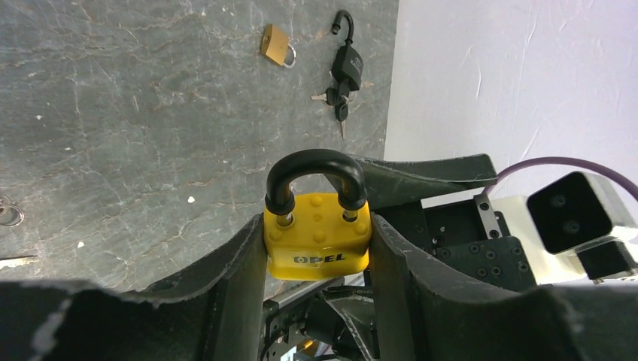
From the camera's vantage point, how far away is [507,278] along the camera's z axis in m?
0.19

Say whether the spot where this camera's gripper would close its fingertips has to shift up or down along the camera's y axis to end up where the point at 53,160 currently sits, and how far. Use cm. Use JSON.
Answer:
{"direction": "up", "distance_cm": 3.3}

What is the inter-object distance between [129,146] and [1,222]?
94 mm

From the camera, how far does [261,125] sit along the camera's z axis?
1.283ft

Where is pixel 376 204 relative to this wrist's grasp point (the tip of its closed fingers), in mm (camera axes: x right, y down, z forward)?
(37, -3, 67)

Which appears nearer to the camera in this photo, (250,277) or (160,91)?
(250,277)

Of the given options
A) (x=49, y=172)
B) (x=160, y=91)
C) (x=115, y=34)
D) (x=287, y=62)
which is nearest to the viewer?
(x=49, y=172)

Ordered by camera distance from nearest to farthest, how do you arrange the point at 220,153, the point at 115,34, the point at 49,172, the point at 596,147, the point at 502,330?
1. the point at 502,330
2. the point at 49,172
3. the point at 115,34
4. the point at 220,153
5. the point at 596,147

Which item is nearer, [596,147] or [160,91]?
[160,91]

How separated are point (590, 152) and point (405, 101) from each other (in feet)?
1.13

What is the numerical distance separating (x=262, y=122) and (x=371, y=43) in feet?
1.02

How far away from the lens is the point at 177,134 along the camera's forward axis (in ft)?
0.99

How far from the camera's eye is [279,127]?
417mm

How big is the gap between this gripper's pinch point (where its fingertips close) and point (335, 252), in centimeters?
2.6

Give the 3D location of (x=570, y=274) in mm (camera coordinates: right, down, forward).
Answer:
(151, 57, 198)

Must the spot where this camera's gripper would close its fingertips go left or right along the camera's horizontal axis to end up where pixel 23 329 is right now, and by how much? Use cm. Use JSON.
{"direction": "left", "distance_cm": 2.7}

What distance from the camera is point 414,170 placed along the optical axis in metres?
0.20

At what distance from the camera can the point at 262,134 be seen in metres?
0.39

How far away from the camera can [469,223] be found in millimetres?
226

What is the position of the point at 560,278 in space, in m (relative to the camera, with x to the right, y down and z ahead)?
(0.149, 0.061, 0.203)

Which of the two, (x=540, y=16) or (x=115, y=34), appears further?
(x=540, y=16)

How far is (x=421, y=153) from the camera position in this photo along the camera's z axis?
70.4cm

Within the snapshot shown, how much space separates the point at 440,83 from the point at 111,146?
61.0cm

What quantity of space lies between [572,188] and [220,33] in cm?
32.4

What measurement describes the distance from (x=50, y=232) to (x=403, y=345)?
26.3cm

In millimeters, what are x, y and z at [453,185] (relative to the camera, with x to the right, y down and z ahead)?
(81, 2, 205)

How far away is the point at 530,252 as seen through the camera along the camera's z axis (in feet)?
0.70
